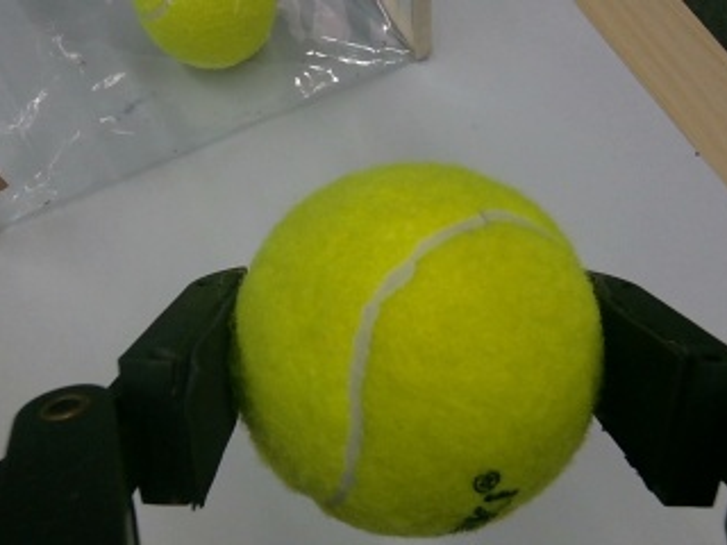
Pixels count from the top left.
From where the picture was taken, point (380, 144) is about 0.263m away.
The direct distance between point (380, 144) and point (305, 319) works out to 0.217m.
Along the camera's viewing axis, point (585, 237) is 0.261m out.
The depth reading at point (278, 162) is 0.254m.
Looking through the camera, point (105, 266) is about 0.230m away.
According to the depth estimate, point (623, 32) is 0.327m from the camera.
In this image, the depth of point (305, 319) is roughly 0.059m.
